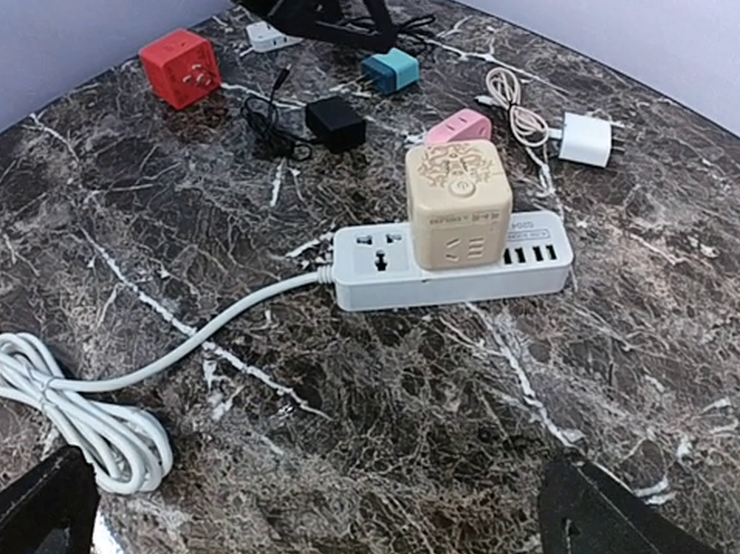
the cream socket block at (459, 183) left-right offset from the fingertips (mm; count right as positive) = 77
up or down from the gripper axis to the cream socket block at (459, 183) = down
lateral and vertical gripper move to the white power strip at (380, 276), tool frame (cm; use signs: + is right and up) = 3.7, -8.9
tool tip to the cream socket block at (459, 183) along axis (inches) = 8.1
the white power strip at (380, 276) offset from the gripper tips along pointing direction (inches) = 8.7
